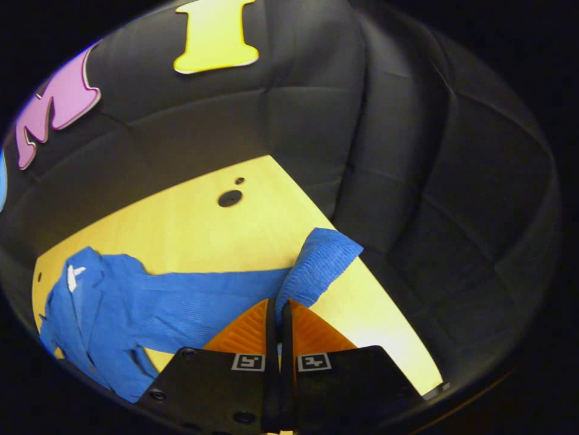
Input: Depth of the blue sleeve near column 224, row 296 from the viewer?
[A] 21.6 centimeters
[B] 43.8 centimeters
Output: [A]
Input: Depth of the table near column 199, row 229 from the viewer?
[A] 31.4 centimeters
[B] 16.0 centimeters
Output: [A]
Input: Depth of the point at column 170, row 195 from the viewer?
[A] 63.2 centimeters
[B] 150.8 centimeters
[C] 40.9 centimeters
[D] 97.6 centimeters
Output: [C]
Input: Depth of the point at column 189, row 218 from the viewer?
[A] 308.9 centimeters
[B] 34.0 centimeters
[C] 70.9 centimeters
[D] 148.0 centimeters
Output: [B]
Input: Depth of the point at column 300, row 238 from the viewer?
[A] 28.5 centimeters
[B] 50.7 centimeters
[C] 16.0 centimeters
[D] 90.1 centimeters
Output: [A]
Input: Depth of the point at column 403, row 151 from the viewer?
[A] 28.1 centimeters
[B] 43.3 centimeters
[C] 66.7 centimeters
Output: [B]
